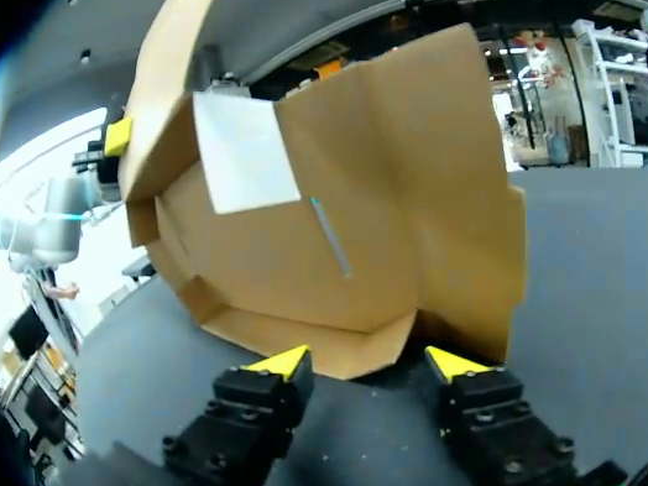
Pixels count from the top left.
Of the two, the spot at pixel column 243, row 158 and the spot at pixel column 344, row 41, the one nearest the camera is the spot at pixel column 243, row 158.
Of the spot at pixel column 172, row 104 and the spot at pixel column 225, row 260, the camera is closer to the spot at pixel column 172, row 104.
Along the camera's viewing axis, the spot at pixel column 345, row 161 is 3.8 inches out.
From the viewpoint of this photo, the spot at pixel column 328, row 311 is 6.5 inches away.
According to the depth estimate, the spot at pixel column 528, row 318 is 4.2 inches from the camera.
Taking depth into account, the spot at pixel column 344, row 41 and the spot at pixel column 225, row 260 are 152.6 inches apart.
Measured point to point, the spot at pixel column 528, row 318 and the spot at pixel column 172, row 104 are 7.9 inches apart.
